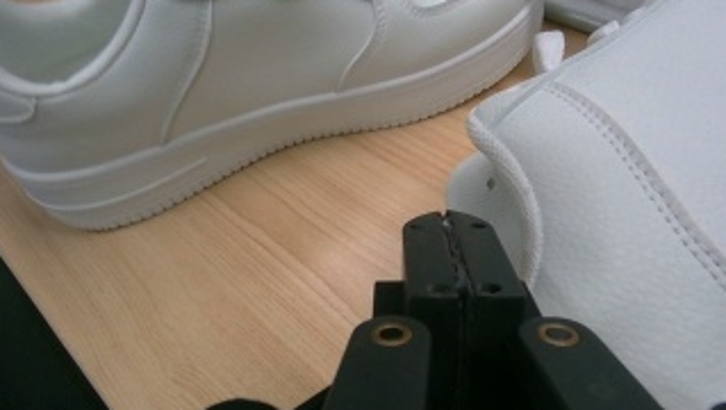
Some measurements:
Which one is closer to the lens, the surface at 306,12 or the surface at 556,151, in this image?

Between the surface at 306,12 and the surface at 556,151, the one more in the foreground is the surface at 556,151.

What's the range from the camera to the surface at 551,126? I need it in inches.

Relative to the camera, the surface at 551,126 sits at a depth of 5.0 inches.

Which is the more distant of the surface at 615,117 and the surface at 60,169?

Checking the surface at 615,117 against the surface at 60,169, the farther from the camera turns out to be the surface at 60,169.

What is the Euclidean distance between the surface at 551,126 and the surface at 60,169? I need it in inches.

The distance from the surface at 551,126 to the surface at 60,169 is 8.0 inches.

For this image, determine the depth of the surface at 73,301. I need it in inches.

The depth at the surface at 73,301 is 8.9 inches.

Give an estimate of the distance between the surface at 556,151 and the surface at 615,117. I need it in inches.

The real-world distance between the surface at 556,151 and the surface at 615,117 is approximately 0.9 inches.

